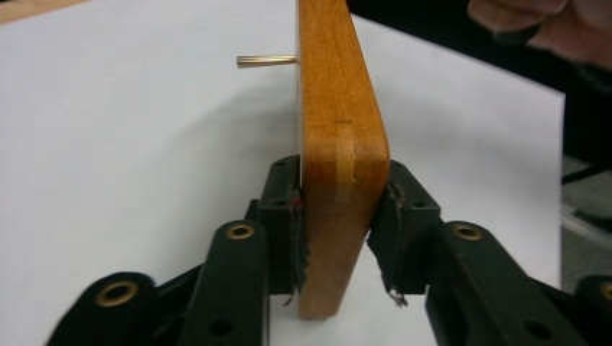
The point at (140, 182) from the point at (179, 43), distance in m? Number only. 0.179
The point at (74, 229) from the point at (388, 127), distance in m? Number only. 0.238
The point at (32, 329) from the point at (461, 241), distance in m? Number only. 0.183
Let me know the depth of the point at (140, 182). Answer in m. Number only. 0.201
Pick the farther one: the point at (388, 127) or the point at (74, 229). point at (388, 127)
